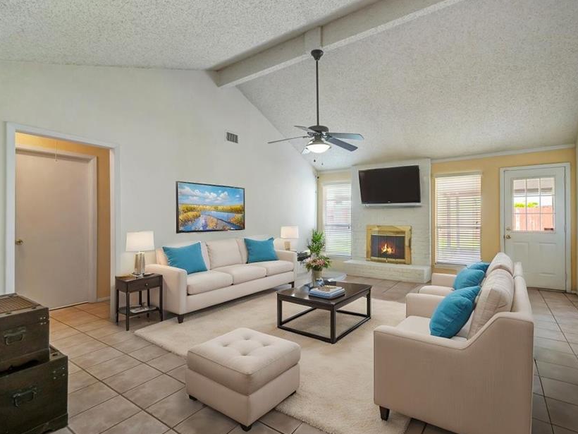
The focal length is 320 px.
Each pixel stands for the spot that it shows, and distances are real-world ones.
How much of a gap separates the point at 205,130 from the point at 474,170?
5.09 meters

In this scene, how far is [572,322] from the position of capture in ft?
12.1

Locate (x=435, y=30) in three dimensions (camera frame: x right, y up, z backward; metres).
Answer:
(1.82, 2.31, -3.85)

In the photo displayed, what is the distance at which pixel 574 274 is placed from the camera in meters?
5.08

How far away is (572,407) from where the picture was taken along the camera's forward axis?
2075 mm

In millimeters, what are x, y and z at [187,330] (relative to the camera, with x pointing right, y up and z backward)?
(-1135, -1290, -3770)

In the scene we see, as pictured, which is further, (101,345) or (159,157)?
(159,157)

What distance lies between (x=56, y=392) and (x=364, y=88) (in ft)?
16.6

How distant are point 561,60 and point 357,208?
14.6 ft

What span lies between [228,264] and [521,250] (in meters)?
5.24

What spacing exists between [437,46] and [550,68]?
4.87ft

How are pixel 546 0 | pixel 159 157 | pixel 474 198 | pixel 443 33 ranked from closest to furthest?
pixel 546 0, pixel 443 33, pixel 159 157, pixel 474 198

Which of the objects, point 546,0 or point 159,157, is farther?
point 159,157

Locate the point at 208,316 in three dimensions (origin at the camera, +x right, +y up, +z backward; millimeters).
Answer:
(-1020, -1287, -4274)

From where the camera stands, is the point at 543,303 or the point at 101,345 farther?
the point at 543,303

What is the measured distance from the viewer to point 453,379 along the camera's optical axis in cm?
172

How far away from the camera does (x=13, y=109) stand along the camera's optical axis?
3.52 meters

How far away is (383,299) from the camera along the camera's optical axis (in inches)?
193

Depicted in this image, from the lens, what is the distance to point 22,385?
2.00 m

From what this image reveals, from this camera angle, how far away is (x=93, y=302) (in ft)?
16.8

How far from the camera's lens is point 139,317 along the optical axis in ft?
14.4

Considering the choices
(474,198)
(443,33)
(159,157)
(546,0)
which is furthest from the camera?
(474,198)

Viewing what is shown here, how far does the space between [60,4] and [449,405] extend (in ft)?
13.1
